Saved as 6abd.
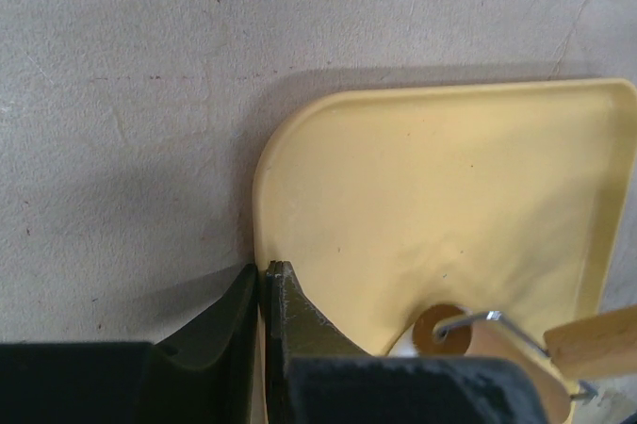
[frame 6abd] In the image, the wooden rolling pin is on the right.
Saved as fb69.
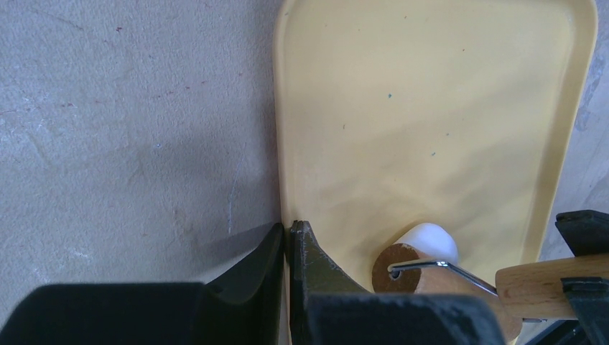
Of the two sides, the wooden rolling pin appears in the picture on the right.
